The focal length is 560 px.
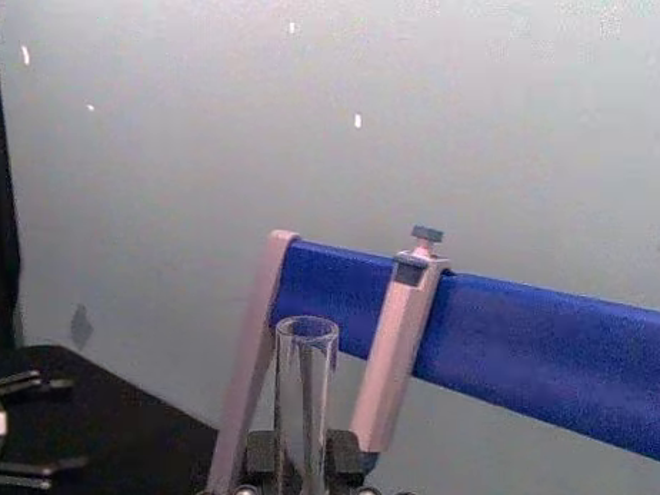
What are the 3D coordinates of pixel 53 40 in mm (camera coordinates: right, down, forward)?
(-397, -298, 783)

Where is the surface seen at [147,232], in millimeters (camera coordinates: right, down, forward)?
(-234, -19, 707)

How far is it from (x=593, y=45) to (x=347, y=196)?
222 mm

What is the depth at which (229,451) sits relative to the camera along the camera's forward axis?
1.329 ft

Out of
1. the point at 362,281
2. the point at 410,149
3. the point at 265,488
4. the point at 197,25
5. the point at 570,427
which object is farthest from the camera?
the point at 197,25

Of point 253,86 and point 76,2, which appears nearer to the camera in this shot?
point 253,86

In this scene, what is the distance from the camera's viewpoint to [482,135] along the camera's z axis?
0.44 m

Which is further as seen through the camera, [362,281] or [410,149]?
[410,149]

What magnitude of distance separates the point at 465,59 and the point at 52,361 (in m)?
0.71

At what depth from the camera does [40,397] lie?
16.51 inches

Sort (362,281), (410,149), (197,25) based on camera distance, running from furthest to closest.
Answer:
1. (197,25)
2. (410,149)
3. (362,281)

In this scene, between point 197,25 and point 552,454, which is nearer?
point 552,454

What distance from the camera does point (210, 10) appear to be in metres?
0.60

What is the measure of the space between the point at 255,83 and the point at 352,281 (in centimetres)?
28.0

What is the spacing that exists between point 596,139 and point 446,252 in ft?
0.44

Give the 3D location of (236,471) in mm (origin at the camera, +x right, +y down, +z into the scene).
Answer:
(-69, 166, 407)

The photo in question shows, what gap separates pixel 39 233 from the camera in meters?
0.88

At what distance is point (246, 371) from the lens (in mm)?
414

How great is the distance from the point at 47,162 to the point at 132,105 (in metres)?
0.24

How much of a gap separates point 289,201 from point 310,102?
97 millimetres

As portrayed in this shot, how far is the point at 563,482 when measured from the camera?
0.43 meters

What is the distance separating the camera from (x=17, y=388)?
1.324 ft

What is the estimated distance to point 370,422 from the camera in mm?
327
